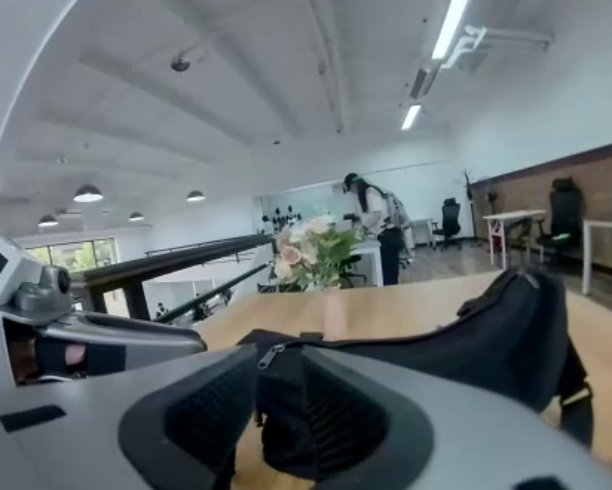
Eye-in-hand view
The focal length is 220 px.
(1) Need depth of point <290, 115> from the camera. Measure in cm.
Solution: 448.2 cm
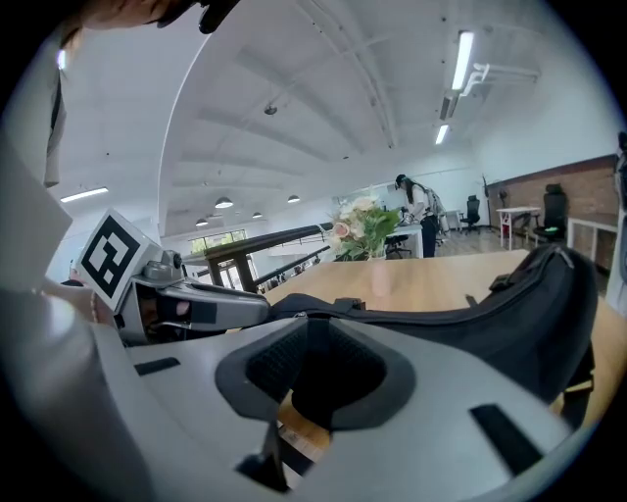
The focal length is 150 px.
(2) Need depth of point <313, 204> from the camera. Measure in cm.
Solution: 588.8 cm
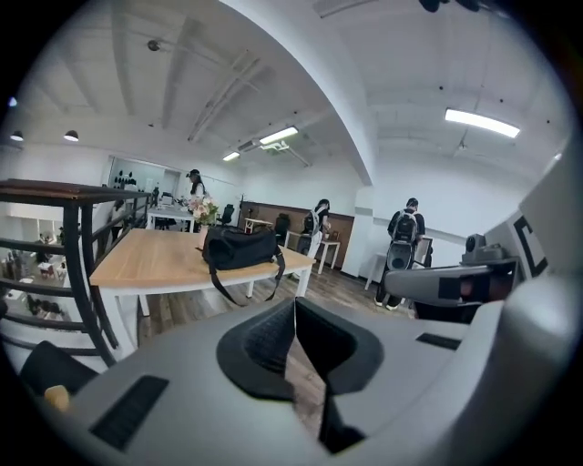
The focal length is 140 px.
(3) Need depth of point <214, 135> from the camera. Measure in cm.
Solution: 388.2 cm
